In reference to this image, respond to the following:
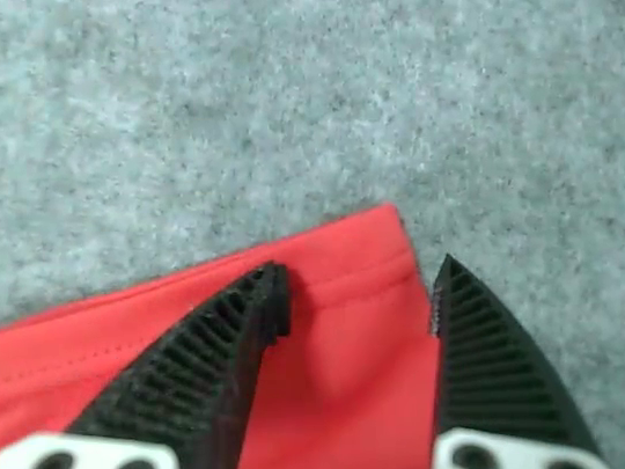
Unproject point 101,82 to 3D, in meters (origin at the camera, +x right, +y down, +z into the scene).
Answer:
(-0.049, -0.036, 0.121)

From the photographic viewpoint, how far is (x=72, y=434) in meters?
0.082

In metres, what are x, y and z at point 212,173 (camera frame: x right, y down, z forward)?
(-0.024, -0.015, 0.124)

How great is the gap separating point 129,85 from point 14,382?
0.073 metres

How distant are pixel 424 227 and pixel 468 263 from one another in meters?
0.014

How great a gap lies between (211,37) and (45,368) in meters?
0.085

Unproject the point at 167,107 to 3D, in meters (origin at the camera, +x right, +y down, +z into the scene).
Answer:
(-0.034, -0.030, 0.123)

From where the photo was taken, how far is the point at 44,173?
0.399ft

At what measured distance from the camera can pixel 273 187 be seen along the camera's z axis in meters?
0.126

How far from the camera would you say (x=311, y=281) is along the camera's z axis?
0.417 ft

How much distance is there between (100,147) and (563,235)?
115mm

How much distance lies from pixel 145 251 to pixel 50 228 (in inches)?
0.89

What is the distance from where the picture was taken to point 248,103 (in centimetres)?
12.5

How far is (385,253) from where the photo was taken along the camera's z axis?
128mm

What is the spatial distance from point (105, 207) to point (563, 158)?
113 millimetres

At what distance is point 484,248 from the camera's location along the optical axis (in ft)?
0.435

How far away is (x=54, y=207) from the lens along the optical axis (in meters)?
0.122

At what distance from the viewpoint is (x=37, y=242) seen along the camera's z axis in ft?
0.401
